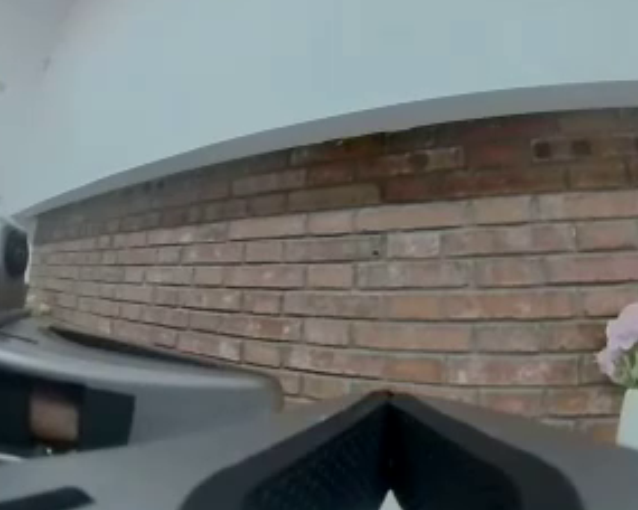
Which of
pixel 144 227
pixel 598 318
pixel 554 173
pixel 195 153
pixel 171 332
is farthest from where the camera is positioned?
pixel 144 227

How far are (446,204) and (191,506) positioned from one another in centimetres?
61.5

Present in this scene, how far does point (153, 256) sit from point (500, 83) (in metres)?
1.000

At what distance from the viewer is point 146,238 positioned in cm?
104.3

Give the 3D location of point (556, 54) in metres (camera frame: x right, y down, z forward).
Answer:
(0.358, -0.320, 0.390)

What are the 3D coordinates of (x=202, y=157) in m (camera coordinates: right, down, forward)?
(-0.289, -0.231, 0.820)

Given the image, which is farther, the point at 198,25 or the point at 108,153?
the point at 108,153

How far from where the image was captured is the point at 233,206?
0.863m

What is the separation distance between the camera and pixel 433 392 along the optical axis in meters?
0.569

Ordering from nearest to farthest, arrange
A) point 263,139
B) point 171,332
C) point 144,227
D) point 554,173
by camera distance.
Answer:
point 554,173, point 263,139, point 171,332, point 144,227

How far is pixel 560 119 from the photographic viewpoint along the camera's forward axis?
0.491 metres

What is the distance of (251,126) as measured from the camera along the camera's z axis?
66.9cm

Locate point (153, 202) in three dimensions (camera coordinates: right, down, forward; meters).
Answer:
(-0.520, -0.156, 1.048)

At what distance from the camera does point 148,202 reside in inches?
41.79

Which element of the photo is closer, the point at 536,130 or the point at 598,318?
the point at 598,318

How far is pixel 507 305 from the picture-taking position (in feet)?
1.710

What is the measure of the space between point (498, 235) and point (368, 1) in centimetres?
53.6

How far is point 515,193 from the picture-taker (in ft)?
1.738

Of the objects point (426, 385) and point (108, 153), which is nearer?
point (426, 385)

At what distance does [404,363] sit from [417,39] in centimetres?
59.8

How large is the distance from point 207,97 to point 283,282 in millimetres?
461

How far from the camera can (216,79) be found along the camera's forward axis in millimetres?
746

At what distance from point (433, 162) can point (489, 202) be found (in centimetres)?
13.8
